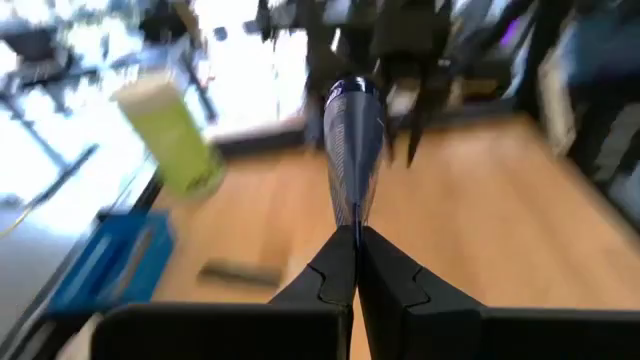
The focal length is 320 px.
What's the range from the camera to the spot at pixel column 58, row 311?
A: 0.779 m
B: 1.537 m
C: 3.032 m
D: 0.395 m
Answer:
D
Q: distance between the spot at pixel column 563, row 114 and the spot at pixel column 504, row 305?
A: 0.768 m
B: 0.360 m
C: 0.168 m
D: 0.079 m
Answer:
B
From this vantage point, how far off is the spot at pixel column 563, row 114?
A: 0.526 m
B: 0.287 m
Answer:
A
